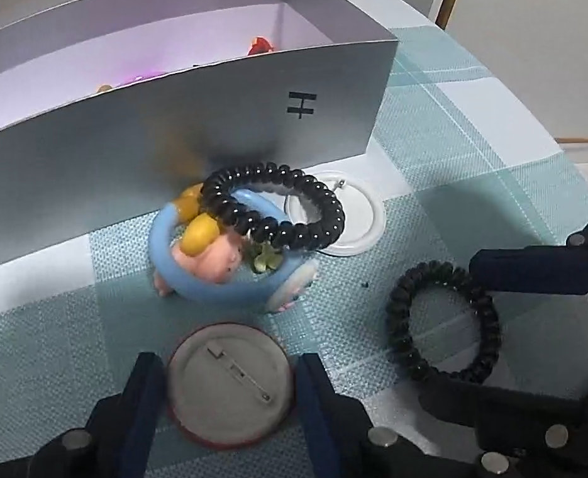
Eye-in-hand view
[request] Quick one: depth of pixel 356,30?
[reply] 150 mm
[request] What distance separates pixel 317,104 from the camera?
[reply] 142 mm
[request] I need to know: is pixel 505,153 over 84 mm from the camera? (yes/no)
[reply] yes
[request] Along the viewing direction, how far away is pixel 100,149?
[reply] 113 mm
[request] I'm checking: pixel 268,250 further than 200 mm from the camera? (yes/no)
[reply] no
[request] What's the z-distance of pixel 105,97 from the camera?
[reply] 99 mm
